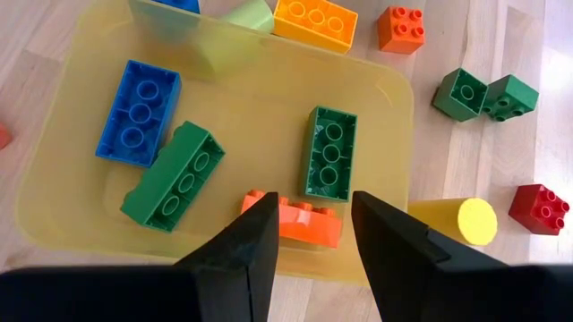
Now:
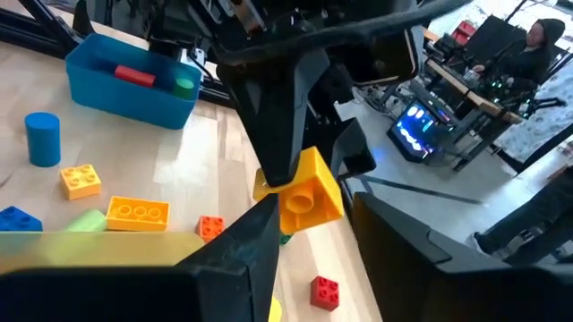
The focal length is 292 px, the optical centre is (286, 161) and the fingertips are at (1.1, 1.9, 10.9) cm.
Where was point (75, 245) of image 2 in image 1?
[236, 46]
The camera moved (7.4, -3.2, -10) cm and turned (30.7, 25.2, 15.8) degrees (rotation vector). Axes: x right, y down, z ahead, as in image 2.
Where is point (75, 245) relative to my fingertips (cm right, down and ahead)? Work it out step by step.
Same point in image 1: (236, 46)
Lens distortion: small
Corrected for the turn = (236, 46) rotated by (-30.7, -25.2, -15.8) degrees = (75, 244)
Disparity in y = 244 - 245 = -1 px, too small to triangulate
Depth ~ 25.7 cm
Right of the camera ~ -18.8 cm
Down from the camera ~ 7.5 cm
Offset = (right, down, depth) - fingertips = (-18.8, 7.5, 25.7) - (1.1, 1.9, 10.9) = (-19.9, 5.6, 14.8) cm
If I closed now, would that point be between the fingertips? no
